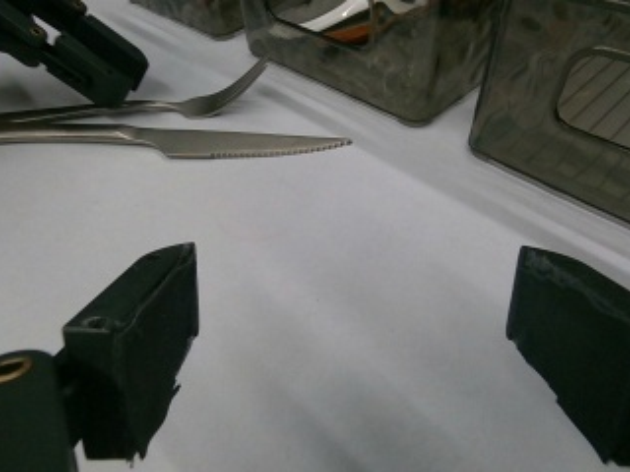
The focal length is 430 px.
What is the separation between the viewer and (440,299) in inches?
6.07

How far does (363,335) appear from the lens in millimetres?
147

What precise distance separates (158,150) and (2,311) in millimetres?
106

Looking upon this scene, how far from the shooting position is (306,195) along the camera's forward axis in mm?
196

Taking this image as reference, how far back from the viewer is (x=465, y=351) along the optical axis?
140 mm

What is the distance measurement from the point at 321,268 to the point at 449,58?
12.5 centimetres

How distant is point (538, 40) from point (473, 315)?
0.10 m

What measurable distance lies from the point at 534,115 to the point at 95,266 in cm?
19.2

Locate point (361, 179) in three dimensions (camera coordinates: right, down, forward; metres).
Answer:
(0.022, -0.026, 0.201)

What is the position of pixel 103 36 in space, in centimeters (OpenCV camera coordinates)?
(-11.9, -11.3, 23.9)

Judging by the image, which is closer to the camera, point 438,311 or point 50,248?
point 438,311

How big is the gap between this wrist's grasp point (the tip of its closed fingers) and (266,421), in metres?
0.06

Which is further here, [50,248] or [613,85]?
[613,85]

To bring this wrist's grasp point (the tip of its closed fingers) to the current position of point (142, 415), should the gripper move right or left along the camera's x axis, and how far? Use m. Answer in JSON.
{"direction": "left", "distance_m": 0.036}

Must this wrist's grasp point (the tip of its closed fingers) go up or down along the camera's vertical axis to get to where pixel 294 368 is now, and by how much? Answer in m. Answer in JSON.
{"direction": "down", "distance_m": 0.037}

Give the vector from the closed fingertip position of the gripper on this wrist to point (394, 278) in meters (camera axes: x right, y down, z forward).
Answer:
(0.022, 0.009, 0.050)

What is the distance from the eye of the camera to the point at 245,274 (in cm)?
16.9

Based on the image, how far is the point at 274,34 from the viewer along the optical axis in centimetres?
26.4

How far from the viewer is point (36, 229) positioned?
19.7 cm

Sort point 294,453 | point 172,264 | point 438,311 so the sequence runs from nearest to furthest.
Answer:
point 172,264
point 294,453
point 438,311

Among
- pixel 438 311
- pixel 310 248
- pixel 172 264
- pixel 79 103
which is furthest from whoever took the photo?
pixel 79 103

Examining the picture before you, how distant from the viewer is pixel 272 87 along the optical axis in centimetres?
26.4

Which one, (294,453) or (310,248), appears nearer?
(294,453)

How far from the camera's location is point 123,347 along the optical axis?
2.45 inches

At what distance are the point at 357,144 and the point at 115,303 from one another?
170 mm

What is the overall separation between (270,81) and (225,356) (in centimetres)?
18.5

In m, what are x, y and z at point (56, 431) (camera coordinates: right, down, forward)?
(-0.030, 0.023, 0.049)
